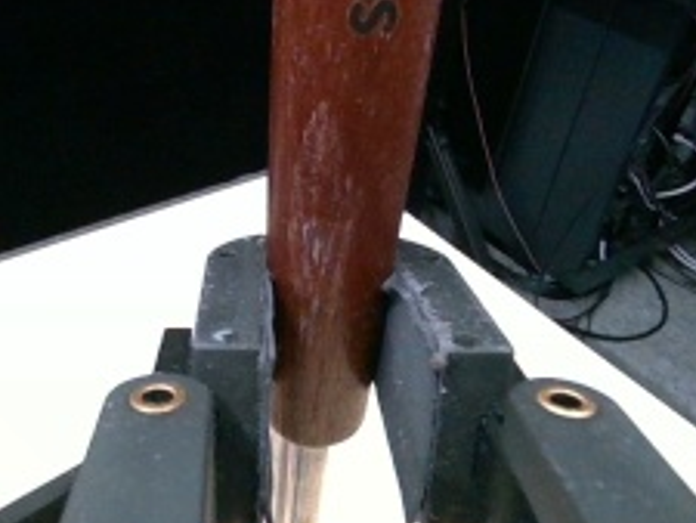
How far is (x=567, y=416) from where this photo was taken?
7.1 centimetres

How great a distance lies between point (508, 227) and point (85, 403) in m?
1.355

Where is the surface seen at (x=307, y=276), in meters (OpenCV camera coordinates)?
(-0.005, 0.002, 0.087)

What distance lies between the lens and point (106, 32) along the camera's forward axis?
1.134 metres

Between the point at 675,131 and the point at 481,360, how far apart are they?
5.753ft

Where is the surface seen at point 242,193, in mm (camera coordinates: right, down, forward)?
(-105, -67, 655)

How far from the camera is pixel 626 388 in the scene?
0.521 m

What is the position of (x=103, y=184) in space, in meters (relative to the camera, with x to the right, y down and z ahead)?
(-0.496, -0.157, 1.307)

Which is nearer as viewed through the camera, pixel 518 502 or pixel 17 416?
pixel 518 502

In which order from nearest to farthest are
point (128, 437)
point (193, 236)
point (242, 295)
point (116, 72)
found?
point (128, 437) < point (242, 295) < point (193, 236) < point (116, 72)

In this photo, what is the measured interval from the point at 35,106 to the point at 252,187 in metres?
0.687

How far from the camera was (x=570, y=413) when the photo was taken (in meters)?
0.071

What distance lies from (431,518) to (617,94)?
4.627ft

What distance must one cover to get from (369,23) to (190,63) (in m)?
1.293

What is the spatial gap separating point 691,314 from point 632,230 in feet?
0.775

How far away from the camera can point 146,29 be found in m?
1.175

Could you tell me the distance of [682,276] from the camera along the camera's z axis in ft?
5.896

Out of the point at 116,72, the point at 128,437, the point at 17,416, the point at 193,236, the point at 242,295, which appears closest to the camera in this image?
the point at 128,437

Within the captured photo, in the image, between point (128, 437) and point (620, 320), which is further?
point (620, 320)

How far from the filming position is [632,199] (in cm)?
158.2

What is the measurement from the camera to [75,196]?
1286 mm

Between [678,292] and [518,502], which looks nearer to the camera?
[518,502]

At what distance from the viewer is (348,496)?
41.9 cm
